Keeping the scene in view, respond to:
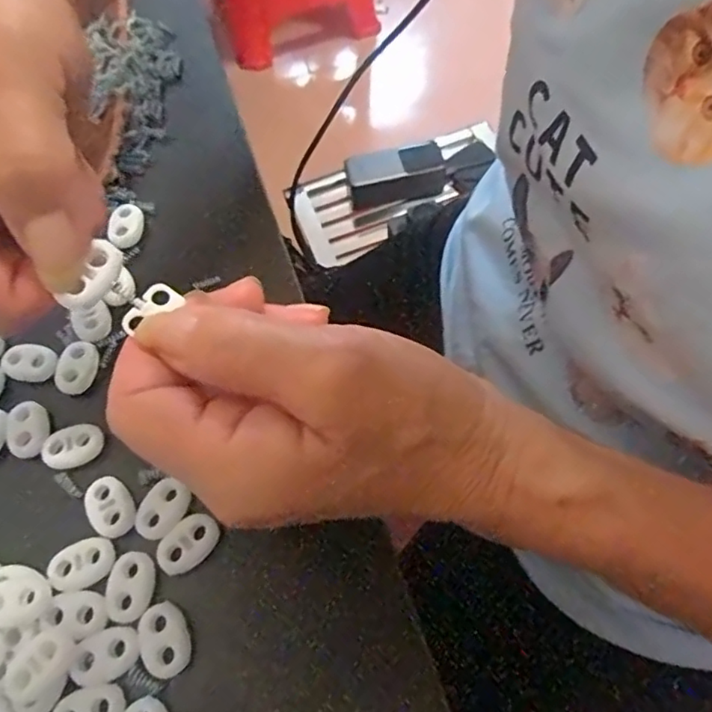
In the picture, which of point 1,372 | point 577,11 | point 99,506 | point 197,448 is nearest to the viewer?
point 197,448

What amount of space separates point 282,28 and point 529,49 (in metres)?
1.31

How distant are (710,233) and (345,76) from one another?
1565mm

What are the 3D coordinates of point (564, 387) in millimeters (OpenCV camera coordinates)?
(96, 14, 275)

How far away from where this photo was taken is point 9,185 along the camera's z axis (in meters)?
0.16

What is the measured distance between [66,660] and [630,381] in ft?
0.74

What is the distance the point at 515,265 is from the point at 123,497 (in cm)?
21.1

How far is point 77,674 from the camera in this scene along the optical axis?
192 mm

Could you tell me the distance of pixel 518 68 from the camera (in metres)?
0.23

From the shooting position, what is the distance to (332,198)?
83.7cm

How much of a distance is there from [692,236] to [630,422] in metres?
0.11

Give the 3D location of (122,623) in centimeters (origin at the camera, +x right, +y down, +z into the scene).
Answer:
(-7.8, 8.9, 19.9)

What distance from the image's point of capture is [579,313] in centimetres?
24.6

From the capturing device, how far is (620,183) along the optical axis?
7.42 inches

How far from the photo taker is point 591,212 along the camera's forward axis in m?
0.21

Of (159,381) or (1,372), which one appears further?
(1,372)

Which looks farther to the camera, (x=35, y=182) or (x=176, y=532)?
(x=176, y=532)

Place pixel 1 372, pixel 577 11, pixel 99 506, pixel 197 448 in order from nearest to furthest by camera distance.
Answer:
pixel 197 448 < pixel 577 11 < pixel 99 506 < pixel 1 372

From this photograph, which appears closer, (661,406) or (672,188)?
(672,188)

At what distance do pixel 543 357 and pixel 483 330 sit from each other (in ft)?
0.14

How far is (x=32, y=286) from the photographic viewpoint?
0.575 ft

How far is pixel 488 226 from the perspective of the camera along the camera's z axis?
327 mm

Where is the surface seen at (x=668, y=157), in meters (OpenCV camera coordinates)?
(0.090, -0.057, 0.171)
